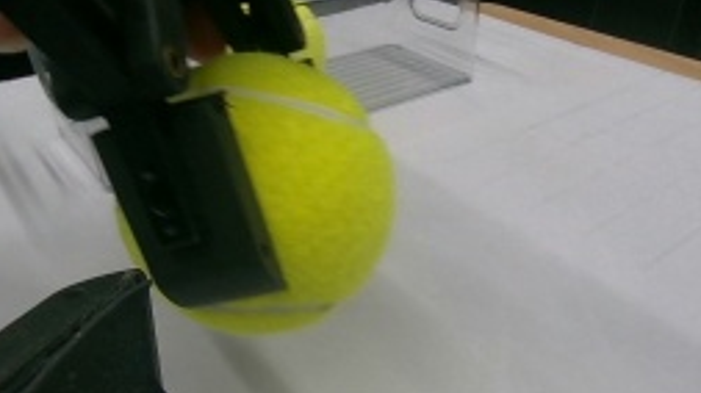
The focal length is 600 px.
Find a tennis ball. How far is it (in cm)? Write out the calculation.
Pixel: (308, 142)
Opposite edges: (288, 328), (292, 62)
Size in pixels = sqrt((292 - 288)^2 + (328 - 62)^2) = 266 px
Physical size: about 5.9 cm
Distance = focal length * physical size / size in pixels = 600 * 5.9 / 266 = 13.3 cm
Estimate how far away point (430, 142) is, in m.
0.34
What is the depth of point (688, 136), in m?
0.35
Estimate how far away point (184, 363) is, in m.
0.20
